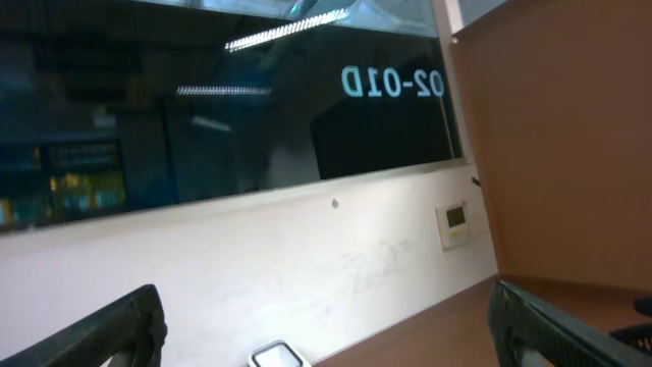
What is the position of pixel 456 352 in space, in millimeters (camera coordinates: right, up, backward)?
(264, -342, -670)

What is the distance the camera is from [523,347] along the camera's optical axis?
7.7 centimetres

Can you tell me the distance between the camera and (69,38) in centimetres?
59.3

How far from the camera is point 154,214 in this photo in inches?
23.77

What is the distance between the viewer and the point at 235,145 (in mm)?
724

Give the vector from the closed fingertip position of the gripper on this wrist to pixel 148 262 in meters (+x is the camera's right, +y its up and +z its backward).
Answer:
(-0.320, -0.105, -0.492)

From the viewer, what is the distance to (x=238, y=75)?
0.751 metres

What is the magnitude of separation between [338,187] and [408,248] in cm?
27.3

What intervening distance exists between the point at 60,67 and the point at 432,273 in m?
0.976

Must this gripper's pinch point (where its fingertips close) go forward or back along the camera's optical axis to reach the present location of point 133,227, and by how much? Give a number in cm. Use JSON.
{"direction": "forward", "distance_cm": 48.9}

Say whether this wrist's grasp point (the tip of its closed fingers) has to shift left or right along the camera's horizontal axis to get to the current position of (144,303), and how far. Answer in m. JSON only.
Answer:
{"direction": "left", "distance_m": 0.049}

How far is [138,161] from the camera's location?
61.8 cm

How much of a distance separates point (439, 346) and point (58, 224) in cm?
75.7

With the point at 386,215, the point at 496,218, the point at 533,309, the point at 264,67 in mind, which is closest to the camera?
the point at 533,309

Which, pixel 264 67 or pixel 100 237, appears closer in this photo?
pixel 100 237

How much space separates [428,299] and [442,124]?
55.8 cm

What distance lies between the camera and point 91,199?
22.42 inches

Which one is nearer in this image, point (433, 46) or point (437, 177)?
point (437, 177)

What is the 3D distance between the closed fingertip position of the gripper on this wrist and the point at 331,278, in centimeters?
70.7

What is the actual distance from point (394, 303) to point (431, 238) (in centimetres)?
22.3

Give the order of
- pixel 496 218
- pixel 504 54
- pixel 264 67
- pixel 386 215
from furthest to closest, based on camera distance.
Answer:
pixel 496 218 → pixel 504 54 → pixel 386 215 → pixel 264 67

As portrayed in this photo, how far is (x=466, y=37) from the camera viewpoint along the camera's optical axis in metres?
1.080

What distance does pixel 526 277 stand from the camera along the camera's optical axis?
101.3 centimetres

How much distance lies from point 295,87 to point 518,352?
2.654 feet

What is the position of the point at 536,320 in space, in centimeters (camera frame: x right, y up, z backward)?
(4.6, -3.0, -7.3)

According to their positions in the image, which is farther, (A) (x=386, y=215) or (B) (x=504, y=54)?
(B) (x=504, y=54)

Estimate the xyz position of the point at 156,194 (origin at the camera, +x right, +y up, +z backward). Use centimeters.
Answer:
(-32.6, -1.8, -62.5)
